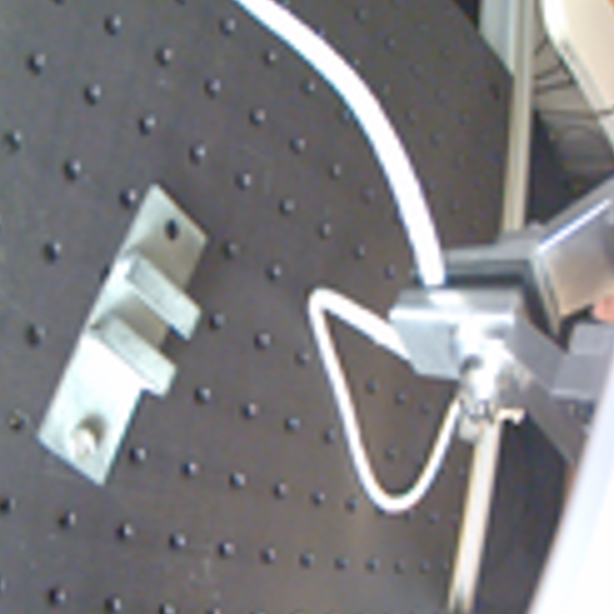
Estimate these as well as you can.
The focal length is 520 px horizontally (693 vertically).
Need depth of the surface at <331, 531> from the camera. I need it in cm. Looks like 26.8 cm.
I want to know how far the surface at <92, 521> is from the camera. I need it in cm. 19.1 cm.
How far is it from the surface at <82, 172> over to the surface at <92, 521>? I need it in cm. It's about 10.4 cm.
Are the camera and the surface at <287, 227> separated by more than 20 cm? Yes.
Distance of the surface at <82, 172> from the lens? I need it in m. I'd estimate 0.189 m.
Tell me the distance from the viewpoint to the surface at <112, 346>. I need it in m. Its depth is about 0.170 m.
